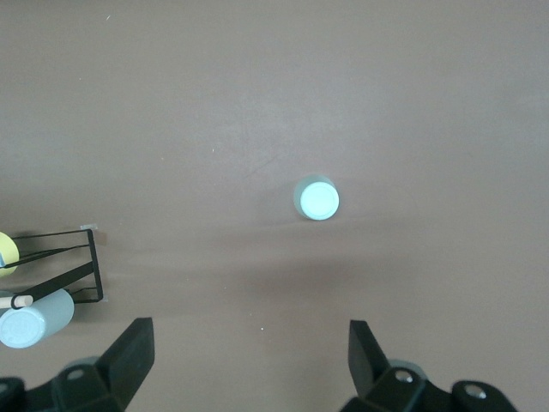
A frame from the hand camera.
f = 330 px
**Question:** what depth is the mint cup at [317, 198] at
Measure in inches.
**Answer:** About 18.9in.

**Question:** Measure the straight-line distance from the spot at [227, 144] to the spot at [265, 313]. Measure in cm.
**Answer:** About 30.2cm.

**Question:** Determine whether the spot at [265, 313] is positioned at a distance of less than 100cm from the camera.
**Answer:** Yes.

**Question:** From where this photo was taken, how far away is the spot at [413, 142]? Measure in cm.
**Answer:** About 55.1cm.

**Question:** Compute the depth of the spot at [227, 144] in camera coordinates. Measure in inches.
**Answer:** About 22.0in.

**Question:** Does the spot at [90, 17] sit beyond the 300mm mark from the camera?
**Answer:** Yes.

